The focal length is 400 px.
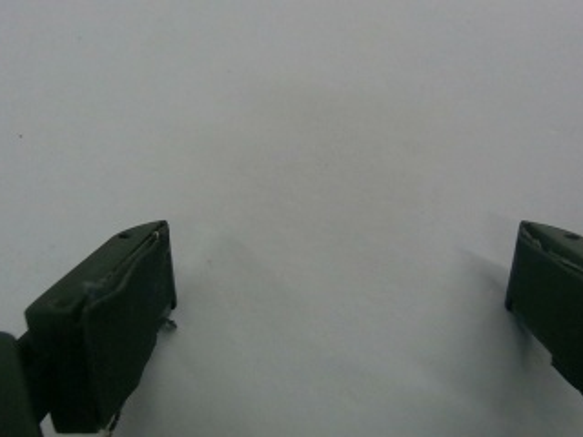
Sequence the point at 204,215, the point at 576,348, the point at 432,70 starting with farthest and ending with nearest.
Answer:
1. the point at 432,70
2. the point at 204,215
3. the point at 576,348

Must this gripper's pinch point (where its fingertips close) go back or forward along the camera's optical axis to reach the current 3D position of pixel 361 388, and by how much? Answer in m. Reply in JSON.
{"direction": "back", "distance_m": 0.021}

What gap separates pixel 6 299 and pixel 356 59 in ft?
0.431

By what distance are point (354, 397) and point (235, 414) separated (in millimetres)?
27

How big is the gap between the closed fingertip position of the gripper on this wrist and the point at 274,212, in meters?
0.020

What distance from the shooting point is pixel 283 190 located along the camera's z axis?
0.384ft

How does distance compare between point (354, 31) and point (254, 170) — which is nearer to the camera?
point (254, 170)

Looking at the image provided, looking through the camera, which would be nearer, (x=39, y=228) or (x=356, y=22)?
(x=39, y=228)

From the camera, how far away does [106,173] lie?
122 mm

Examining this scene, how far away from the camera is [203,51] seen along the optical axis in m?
0.147

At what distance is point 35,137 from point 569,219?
0.546 feet

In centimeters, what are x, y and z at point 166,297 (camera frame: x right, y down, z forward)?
(-2.9, 1.8, 9.3)

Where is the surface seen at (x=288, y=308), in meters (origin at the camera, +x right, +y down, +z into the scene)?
(-0.001, 0.023, 0.100)

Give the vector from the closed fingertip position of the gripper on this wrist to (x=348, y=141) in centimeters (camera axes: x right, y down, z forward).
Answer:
(0.5, -3.1, 1.4)

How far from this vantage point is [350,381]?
91 millimetres

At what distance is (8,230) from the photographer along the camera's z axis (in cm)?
11.4

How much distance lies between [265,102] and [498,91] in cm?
8.2

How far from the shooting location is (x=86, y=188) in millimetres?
120

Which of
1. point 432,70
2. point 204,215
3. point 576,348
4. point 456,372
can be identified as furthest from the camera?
point 432,70

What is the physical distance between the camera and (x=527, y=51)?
14.6cm

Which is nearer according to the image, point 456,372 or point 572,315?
point 572,315

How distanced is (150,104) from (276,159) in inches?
1.93

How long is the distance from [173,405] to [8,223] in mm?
72

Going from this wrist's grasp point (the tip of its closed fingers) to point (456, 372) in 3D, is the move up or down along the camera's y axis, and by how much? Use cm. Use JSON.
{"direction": "down", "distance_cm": 3.0}

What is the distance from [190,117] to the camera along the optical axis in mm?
132

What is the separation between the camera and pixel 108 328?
64 mm

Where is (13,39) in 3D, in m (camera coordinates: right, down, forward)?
(-0.105, -0.068, 0.153)
